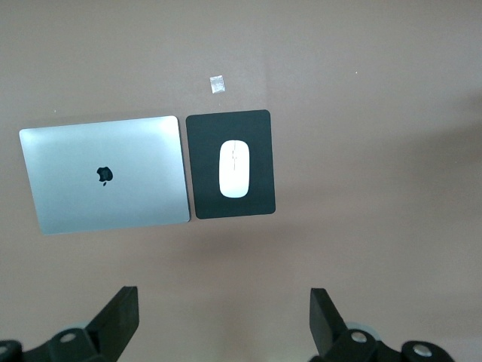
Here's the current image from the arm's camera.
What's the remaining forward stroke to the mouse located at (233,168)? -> 0.42 metres
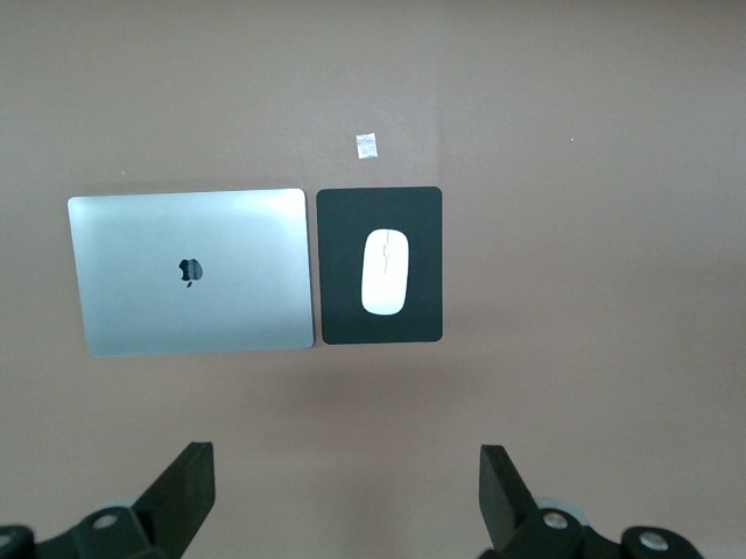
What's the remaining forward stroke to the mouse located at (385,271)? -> 0.44 metres
